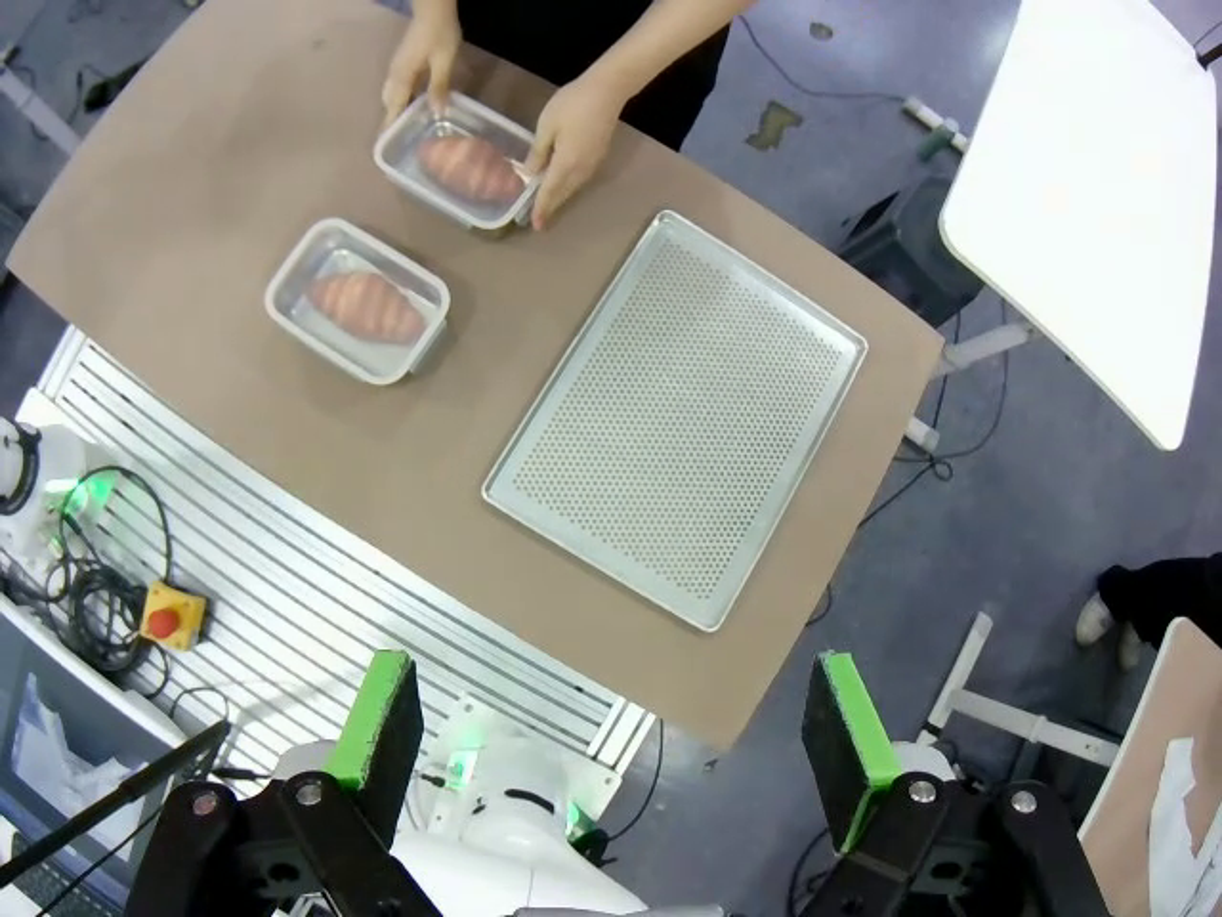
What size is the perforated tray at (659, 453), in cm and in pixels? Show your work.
Physical size ≈ 40.5 cm
Edge pixels: (595, 566), (772, 278)
Size in pixels = √((772 - 595)² + (566 - 278)²) = 338 px
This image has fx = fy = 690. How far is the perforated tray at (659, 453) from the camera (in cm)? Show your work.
Distance = focal length × physical size / size in pixels = 690 × 40.5 / 338 = 82.7 cm
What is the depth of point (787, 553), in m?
0.789
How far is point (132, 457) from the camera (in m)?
0.826
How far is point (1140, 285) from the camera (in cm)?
91.4
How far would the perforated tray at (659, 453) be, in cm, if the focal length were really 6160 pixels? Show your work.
Distance = focal length × physical size / size in pixels = 6160 × 40.5 / 338 = 738.1 cm
